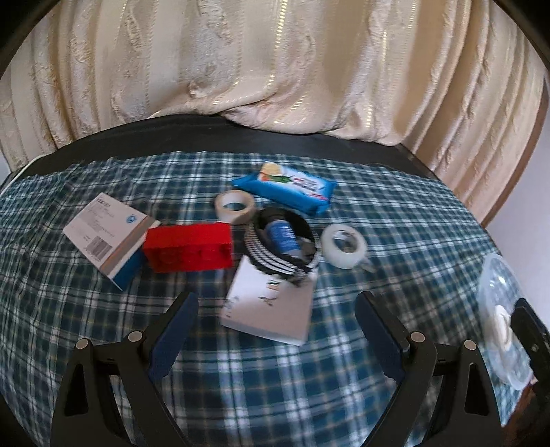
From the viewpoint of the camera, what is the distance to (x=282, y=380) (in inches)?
4.42

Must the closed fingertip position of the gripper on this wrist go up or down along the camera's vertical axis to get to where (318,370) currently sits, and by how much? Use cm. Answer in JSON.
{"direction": "down", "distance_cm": 5.8}

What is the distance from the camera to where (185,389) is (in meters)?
0.097

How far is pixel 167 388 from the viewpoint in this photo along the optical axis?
0.307ft

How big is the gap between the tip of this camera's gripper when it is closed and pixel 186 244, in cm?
6.5

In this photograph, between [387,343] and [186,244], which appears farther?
[186,244]

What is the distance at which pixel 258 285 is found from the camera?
14.1cm

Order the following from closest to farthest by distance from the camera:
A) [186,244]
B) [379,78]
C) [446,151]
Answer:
1. [186,244]
2. [379,78]
3. [446,151]

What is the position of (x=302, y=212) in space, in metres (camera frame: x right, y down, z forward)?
(0.028, -0.021, 0.219)

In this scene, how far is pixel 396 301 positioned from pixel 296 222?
0.385ft

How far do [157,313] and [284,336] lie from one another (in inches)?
3.53

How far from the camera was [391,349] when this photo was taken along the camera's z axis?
66 mm

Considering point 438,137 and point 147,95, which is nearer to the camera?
point 147,95

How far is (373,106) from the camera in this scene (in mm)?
372

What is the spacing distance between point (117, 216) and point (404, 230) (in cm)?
31.6

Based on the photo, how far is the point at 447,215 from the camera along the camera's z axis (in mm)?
290

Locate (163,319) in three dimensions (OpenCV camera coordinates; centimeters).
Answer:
(-4.9, 3.8, 7.8)

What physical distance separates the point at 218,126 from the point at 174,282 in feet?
1.010

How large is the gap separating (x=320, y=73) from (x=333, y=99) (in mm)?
69

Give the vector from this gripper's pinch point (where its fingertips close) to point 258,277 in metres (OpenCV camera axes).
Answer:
(-0.012, -0.004, 0.014)

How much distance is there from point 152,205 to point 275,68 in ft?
1.004

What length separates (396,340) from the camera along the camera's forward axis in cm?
6.6

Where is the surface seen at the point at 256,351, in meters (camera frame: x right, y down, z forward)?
(-0.012, 0.078, 0.123)

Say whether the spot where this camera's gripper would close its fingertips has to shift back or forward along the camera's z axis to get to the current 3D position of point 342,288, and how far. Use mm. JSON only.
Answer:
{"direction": "forward", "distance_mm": 35}

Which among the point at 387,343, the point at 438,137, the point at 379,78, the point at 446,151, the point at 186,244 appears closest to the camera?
the point at 387,343

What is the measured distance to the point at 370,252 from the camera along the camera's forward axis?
7.75 inches

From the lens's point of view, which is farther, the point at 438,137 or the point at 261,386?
the point at 438,137
